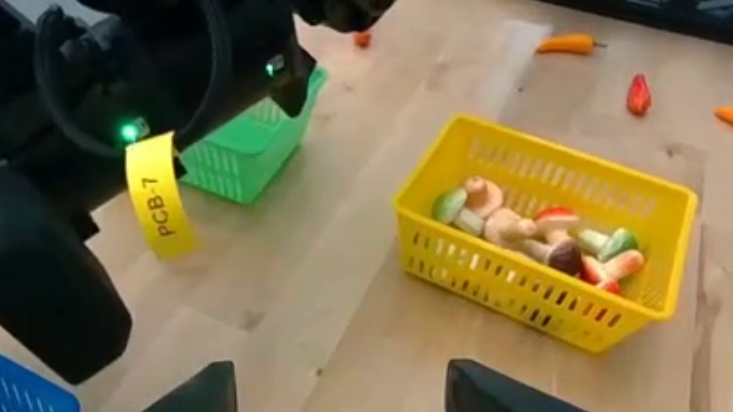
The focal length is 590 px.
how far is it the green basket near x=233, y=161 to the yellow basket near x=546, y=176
0.201 meters
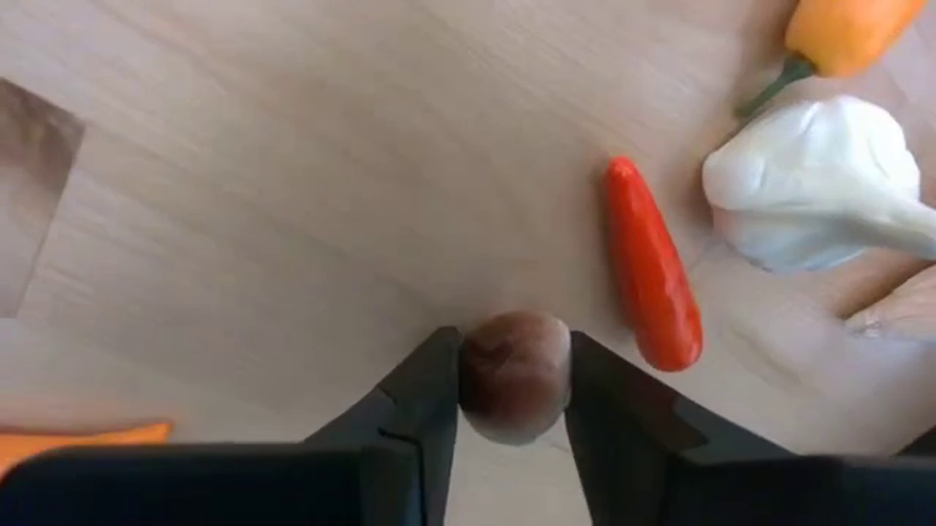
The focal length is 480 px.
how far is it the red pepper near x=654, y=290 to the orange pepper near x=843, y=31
0.056 meters
